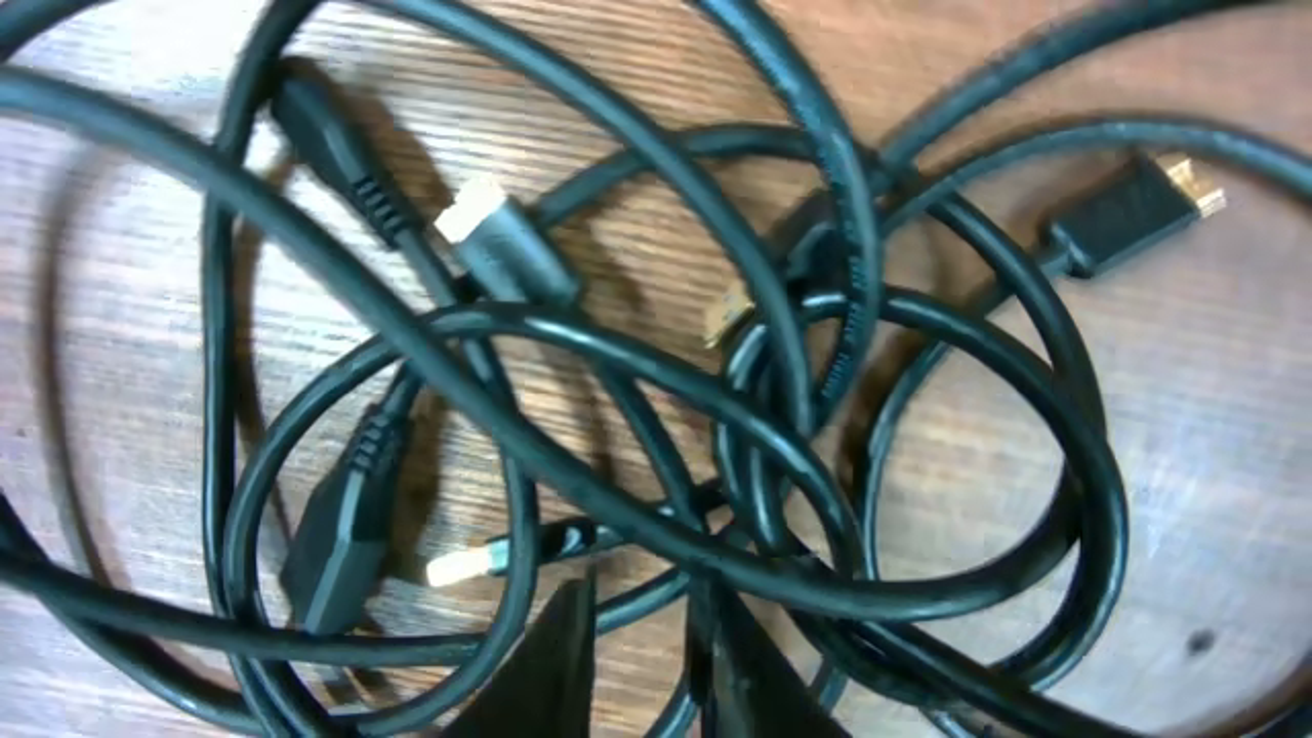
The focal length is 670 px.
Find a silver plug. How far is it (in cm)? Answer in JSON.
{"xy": [476, 212], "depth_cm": 11.8}
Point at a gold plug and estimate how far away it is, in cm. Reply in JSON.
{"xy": [1192, 187], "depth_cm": 12.6}
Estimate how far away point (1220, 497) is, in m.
0.132
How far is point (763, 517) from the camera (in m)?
0.111
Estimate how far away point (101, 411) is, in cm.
13.9
